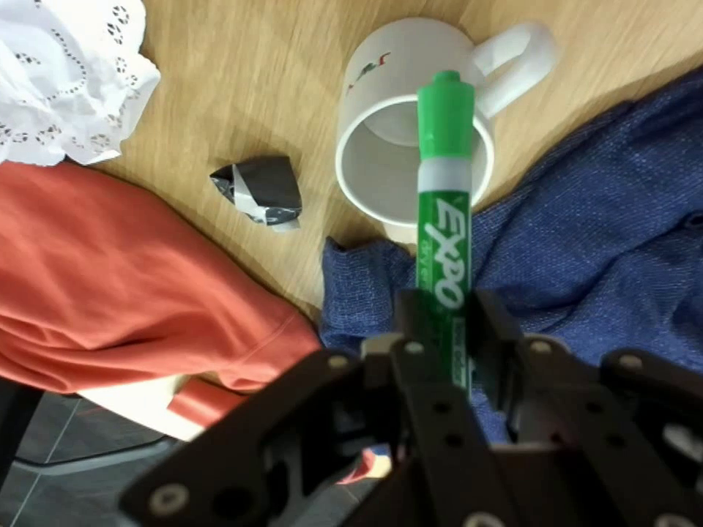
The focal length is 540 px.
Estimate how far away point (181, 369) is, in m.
0.552
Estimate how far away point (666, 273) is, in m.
0.425
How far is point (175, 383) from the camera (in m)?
0.658
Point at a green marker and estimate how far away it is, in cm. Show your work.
Position in the image: (445, 97)
Endpoints: (417, 229), (469, 229)
Size in the image = 469 − 417 = 52 px
Real size ≈ 1.6 cm
Depth = focal length × real size ÷ size in the image = 540 × 1.6 ÷ 52 = 16.6 cm
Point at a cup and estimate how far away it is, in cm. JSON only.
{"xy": [416, 48], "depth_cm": 30.3}
